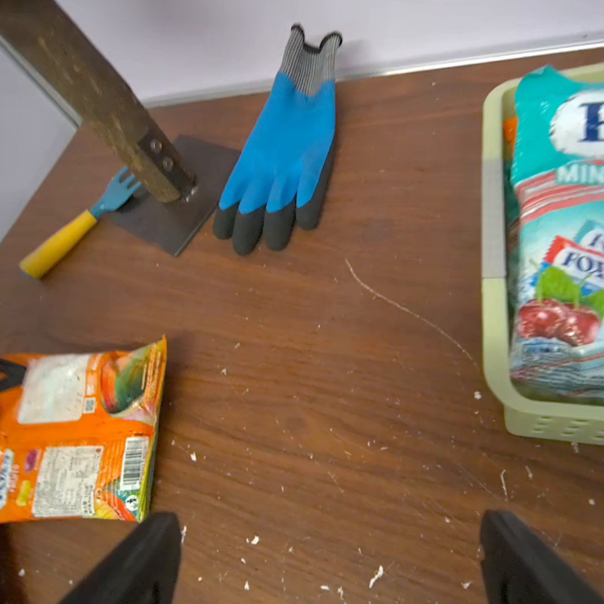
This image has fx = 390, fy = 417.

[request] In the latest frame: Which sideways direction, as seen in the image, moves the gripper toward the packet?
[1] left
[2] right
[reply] 1
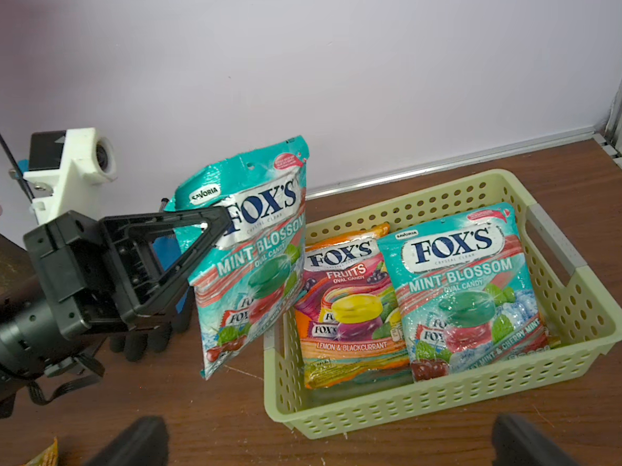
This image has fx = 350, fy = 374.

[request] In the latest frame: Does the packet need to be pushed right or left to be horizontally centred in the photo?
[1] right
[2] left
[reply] 2
